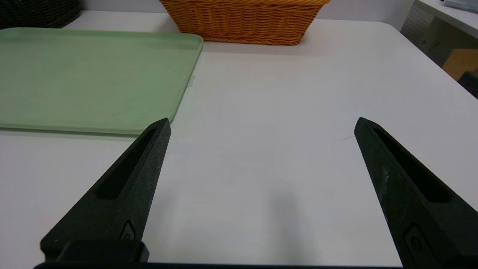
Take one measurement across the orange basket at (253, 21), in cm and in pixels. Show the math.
Actual size ≈ 23.6 cm
Edges: (174, 22), (311, 22)
Apparent size = 311 - 174 = 137 px
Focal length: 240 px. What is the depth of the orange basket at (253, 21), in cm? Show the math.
Distance from the camera = focal length * actual size / apparent size = 240 * 23.6 / 137 = 41.3 cm
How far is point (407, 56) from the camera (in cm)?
42.5
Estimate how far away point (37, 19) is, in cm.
44.8
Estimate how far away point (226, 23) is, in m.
0.417
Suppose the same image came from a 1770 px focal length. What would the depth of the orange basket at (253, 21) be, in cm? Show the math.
Distance from the camera = focal length * actual size / apparent size = 1770 * 23.6 / 137 = 304.9 cm
